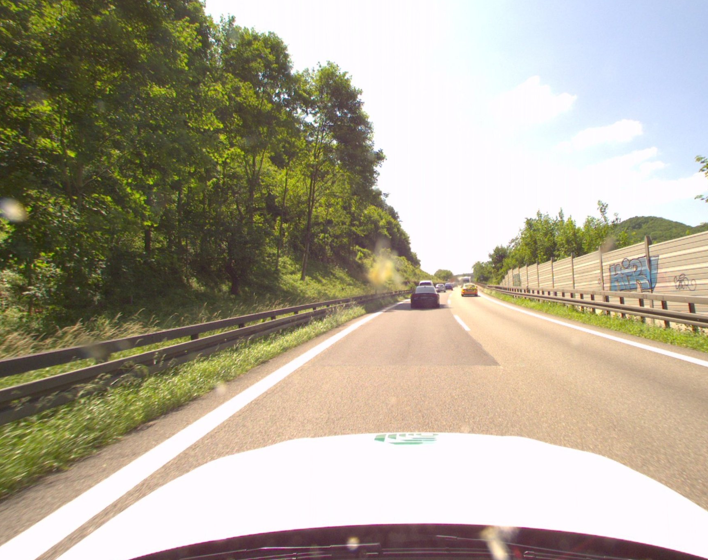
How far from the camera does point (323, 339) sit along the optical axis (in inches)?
452

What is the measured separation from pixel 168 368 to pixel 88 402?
1.81 m

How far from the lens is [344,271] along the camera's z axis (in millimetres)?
45053

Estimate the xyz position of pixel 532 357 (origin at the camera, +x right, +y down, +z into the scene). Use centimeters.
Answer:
(374, 158, 785)

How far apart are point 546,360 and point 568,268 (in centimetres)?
1754

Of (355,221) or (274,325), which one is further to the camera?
(355,221)

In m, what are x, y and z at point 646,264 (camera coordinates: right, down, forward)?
(11.29, -0.60, 14.04)

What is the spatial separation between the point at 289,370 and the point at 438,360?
2871 mm

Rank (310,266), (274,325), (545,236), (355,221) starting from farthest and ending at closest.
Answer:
(355,221) → (310,266) → (545,236) → (274,325)

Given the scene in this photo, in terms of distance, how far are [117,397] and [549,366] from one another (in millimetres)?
6605

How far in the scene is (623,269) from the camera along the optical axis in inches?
621

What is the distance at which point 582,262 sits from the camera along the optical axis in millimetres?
20219

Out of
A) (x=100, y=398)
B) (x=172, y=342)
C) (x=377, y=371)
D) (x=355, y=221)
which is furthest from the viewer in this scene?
(x=355, y=221)

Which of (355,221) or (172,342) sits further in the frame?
(355,221)

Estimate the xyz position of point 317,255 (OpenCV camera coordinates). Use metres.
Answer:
(-3.85, -2.74, 45.53)

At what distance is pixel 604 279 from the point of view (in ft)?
57.6

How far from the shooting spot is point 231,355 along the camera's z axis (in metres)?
7.67

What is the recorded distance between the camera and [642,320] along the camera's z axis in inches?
476

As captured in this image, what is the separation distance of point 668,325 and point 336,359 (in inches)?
386

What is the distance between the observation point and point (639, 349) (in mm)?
8529

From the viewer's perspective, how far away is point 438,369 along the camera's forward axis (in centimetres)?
690

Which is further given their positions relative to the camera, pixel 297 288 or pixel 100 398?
pixel 297 288

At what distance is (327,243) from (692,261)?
40542 millimetres
